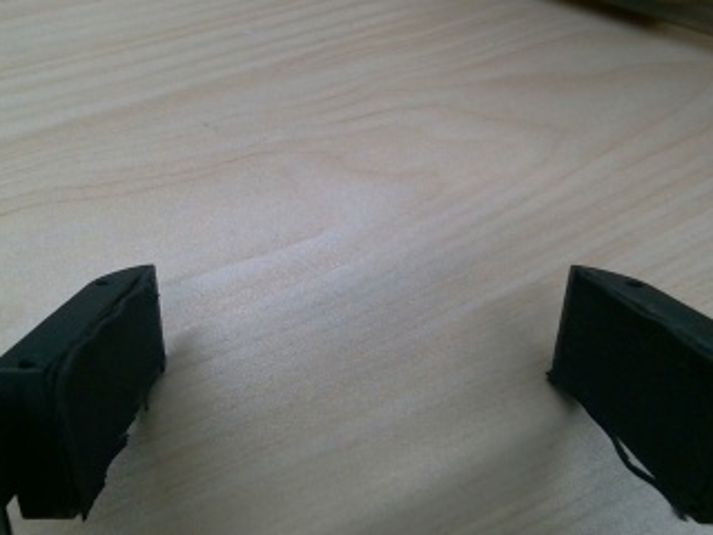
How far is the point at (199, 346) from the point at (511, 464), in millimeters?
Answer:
66 mm.
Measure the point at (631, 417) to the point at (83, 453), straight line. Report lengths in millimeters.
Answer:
79 mm.
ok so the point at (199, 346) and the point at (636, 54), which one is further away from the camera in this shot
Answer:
The point at (636, 54).
